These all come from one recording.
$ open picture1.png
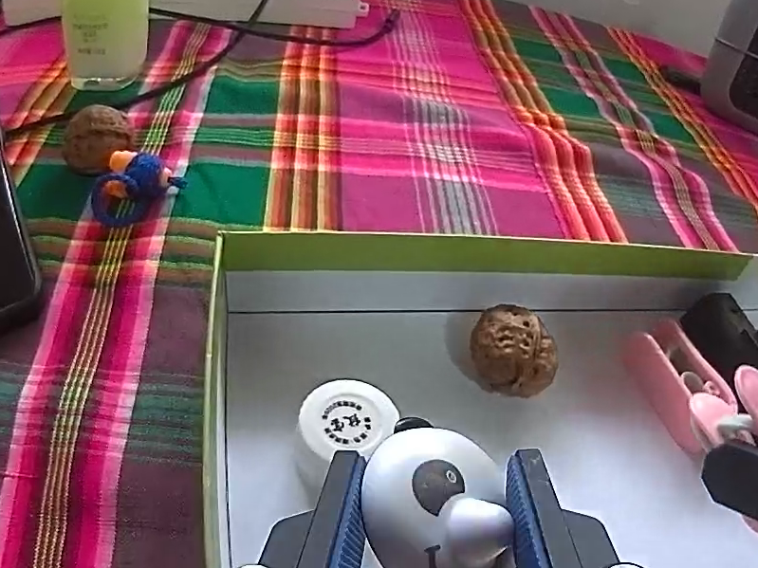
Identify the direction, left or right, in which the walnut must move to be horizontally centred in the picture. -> left
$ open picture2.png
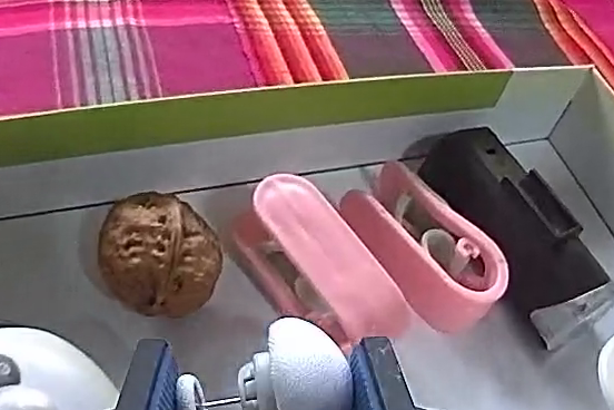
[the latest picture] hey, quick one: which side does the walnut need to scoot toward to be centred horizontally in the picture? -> right
